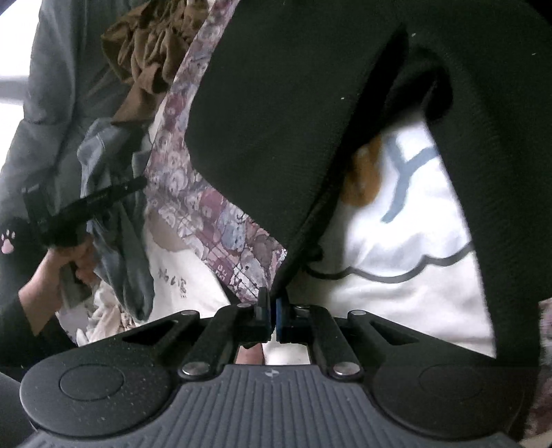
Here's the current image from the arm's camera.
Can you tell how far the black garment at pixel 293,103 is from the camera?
6.7 in
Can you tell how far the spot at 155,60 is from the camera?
12.5 in
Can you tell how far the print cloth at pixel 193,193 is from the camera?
10.5 in
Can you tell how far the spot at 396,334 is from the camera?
2.8 in
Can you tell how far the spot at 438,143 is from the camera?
4.0 in
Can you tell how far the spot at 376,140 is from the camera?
5.3 in
